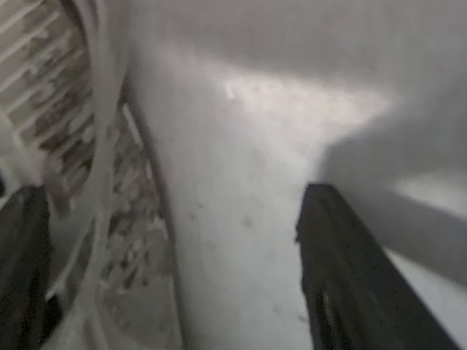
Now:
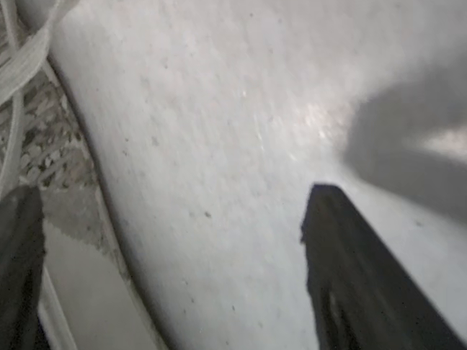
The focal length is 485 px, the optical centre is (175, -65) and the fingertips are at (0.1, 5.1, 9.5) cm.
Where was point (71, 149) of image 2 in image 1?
[153, 231]
